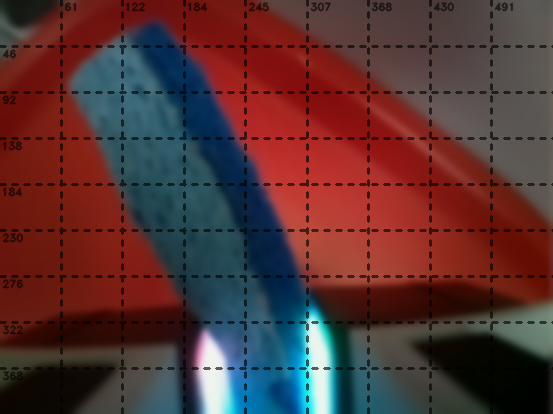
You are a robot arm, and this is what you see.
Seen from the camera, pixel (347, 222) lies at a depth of 11.8cm.
